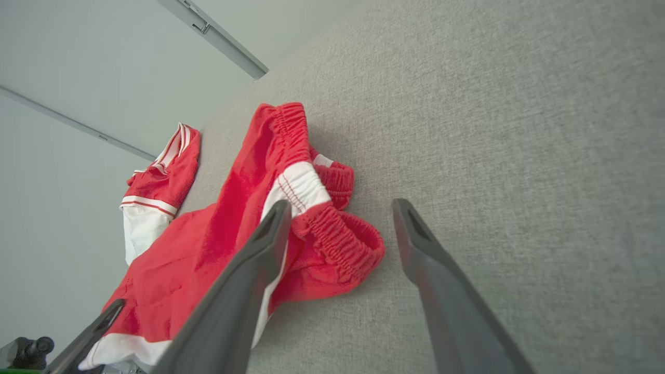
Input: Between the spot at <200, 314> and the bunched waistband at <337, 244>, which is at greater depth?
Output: The bunched waistband at <337, 244>, I'd say.
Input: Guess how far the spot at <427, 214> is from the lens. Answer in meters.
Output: Close to 0.131 meters.
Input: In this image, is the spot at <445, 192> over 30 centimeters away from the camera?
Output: no
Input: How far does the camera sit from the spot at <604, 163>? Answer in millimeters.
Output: Looks like 94 millimeters.
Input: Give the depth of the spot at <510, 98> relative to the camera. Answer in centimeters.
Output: The camera is 12.6 centimeters from the spot at <510, 98>.
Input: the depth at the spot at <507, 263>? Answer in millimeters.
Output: Approximately 104 millimeters.
